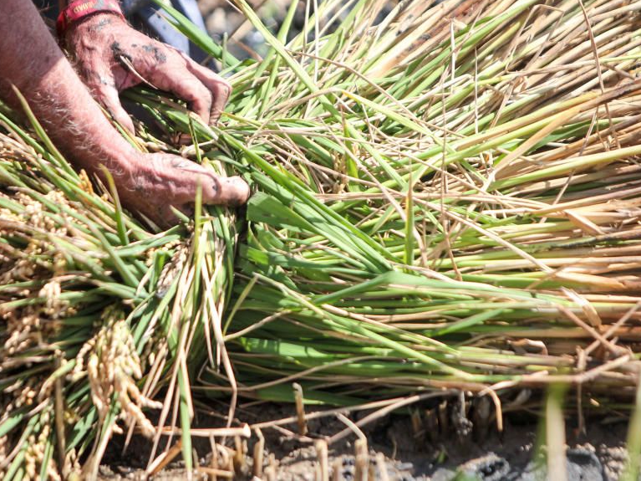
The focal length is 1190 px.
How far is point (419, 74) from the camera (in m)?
1.24
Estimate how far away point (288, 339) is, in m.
1.05
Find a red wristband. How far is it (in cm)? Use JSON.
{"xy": [86, 11], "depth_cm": 117.4}
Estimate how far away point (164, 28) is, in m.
1.34
